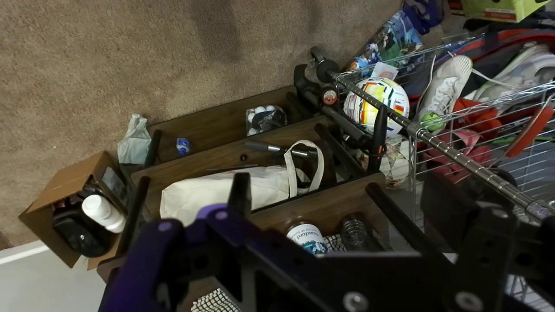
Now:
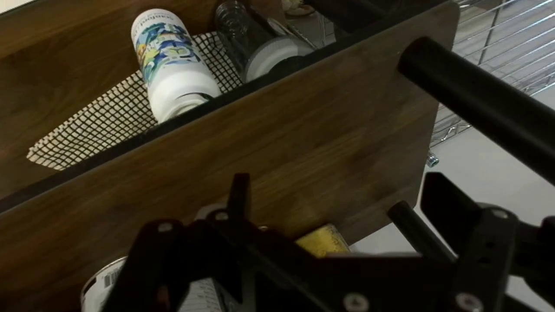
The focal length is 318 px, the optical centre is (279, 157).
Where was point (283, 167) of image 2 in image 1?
out of view
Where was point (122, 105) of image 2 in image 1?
hidden
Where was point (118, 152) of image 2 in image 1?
out of view
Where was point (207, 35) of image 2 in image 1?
[332, 237]
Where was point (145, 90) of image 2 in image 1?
hidden
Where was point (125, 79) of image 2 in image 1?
hidden
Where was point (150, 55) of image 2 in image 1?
hidden
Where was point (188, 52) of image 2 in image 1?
hidden
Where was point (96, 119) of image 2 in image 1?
hidden
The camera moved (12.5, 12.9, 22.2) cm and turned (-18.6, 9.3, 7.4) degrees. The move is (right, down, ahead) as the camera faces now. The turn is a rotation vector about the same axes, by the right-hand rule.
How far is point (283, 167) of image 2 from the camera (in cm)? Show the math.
In image 1: out of view, so can't triangulate
Depth ≈ 25.1 cm
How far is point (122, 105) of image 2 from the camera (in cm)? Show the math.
In image 1: hidden, so can't triangulate
Depth ≈ 52.4 cm
